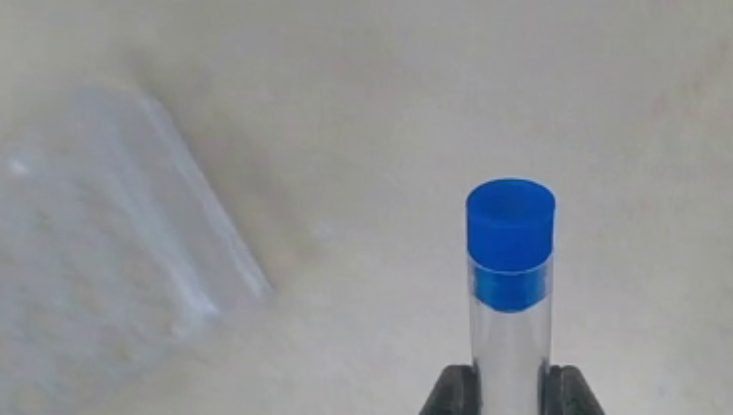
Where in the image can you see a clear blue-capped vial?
(510, 332)

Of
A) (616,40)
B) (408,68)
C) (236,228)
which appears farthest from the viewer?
(236,228)

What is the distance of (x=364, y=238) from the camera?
275mm

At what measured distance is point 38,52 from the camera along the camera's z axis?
0.31m

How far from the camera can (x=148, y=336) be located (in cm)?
30.4

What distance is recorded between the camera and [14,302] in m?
0.32

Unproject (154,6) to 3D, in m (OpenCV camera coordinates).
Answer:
(-0.064, -0.062, 0.294)

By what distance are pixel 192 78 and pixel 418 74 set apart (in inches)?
2.90

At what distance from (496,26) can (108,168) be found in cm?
13.5

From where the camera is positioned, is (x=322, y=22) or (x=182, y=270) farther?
(x=182, y=270)

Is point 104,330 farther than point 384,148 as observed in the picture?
Yes

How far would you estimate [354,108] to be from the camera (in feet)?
0.90

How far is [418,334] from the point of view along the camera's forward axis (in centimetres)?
27.1

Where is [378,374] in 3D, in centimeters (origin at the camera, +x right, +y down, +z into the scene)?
(0.4, 5.3, 27.6)

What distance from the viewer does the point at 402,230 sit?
0.27 metres

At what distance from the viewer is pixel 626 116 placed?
245mm

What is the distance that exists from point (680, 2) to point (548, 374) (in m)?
0.15

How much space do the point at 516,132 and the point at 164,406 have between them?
15.0 cm
